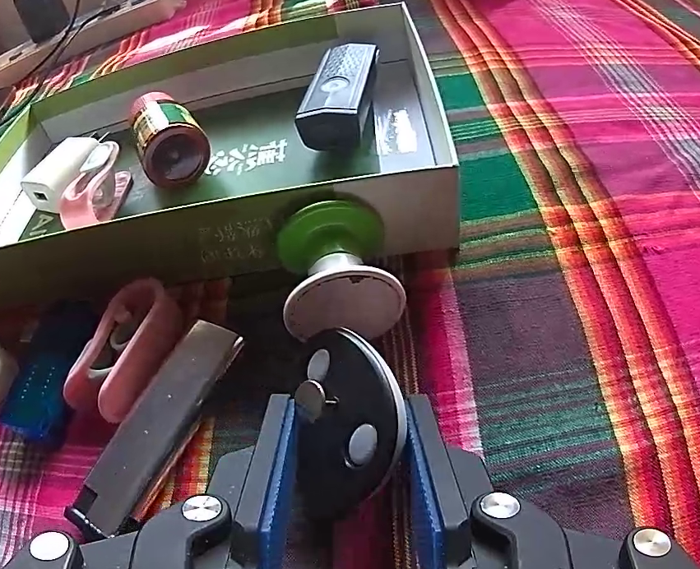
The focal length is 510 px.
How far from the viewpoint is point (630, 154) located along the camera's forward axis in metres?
0.18

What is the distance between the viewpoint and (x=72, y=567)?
0.06 m

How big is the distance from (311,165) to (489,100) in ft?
0.31

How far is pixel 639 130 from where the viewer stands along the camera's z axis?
0.638ft

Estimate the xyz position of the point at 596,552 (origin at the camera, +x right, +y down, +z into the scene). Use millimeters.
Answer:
(41, 44, 68)

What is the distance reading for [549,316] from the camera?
0.478 feet

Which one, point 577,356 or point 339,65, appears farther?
point 339,65

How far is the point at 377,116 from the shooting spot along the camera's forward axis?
0.23 m

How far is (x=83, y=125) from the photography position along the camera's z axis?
0.28 m

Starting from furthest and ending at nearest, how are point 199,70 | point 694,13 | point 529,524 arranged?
point 694,13 → point 199,70 → point 529,524

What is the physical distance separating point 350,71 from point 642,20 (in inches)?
9.02

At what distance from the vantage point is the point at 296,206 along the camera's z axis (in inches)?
6.01

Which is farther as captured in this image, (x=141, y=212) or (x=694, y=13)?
(x=694, y=13)

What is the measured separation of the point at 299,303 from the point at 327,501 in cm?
5.2

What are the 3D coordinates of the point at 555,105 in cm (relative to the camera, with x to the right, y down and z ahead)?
(9.7, -8.4, 21.5)

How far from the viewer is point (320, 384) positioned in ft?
0.40

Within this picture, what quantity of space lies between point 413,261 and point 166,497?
10.8 centimetres
